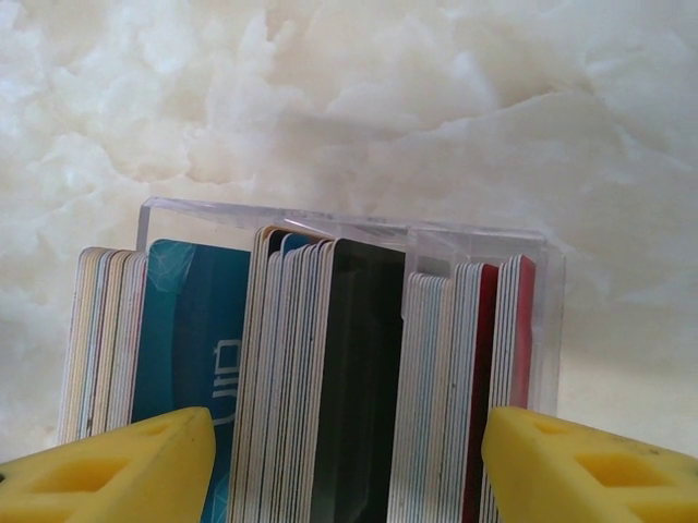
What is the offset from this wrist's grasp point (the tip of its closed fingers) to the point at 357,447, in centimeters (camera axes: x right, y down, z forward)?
(0.1, 0.4, 0.0)

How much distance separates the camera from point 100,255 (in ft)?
0.31

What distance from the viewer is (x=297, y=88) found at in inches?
6.63

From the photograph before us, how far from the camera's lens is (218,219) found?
170 mm

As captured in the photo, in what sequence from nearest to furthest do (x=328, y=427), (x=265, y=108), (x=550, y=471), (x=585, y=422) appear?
1. (x=550, y=471)
2. (x=328, y=427)
3. (x=585, y=422)
4. (x=265, y=108)

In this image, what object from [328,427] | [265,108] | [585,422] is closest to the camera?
[328,427]

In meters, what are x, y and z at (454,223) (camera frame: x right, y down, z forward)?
(0.038, -0.015, 0.155)

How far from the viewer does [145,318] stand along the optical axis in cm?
9.1

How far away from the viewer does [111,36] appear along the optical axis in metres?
0.18

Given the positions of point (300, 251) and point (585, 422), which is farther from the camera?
point (585, 422)

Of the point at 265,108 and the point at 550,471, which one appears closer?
the point at 550,471

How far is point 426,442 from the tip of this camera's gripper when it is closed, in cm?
1.6

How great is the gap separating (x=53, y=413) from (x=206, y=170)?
0.12 m

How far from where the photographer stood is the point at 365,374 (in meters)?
0.10

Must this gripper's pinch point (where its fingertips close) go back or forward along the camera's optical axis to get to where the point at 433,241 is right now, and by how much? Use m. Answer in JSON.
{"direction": "forward", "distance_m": 0.063}

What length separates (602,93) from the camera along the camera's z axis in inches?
5.88

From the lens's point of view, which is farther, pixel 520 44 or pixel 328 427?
pixel 520 44

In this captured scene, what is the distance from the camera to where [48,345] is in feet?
0.59

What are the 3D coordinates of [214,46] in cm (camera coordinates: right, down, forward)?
(-5.6, -9.1, 17.6)

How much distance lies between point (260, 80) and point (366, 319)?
12.3 cm

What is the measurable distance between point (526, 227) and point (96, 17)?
201 mm

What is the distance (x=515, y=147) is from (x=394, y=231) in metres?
0.05

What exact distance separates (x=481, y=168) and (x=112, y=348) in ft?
0.42

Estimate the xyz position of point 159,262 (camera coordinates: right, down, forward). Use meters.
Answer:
(-0.041, -0.001, 0.093)

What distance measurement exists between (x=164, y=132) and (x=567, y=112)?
6.17 inches

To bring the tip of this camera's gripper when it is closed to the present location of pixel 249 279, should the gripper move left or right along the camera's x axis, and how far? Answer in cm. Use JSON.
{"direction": "left", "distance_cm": 2.3}

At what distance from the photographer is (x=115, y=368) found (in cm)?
9.3
